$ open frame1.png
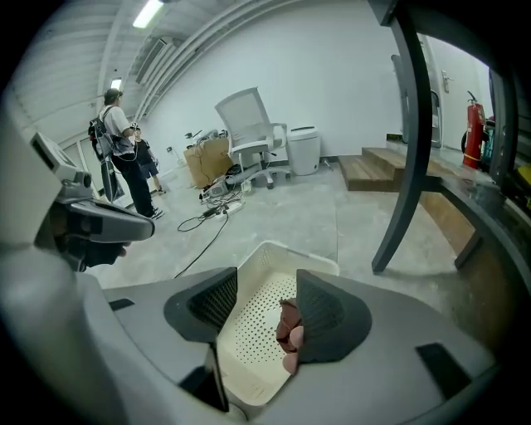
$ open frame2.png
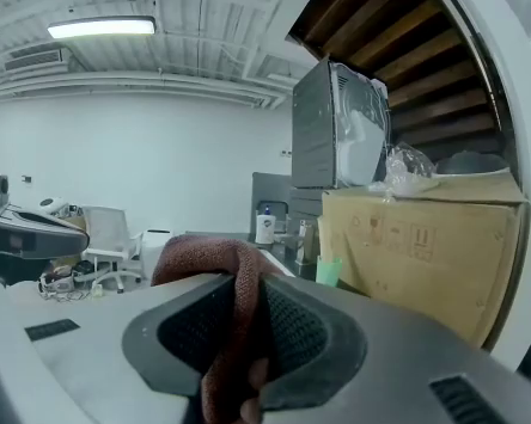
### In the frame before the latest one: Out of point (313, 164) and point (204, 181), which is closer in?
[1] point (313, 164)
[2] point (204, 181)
1

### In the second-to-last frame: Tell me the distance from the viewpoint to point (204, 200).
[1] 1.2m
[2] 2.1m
1

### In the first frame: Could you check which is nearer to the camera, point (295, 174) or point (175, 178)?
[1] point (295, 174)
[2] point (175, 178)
1

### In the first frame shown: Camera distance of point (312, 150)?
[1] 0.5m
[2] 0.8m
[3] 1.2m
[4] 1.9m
3

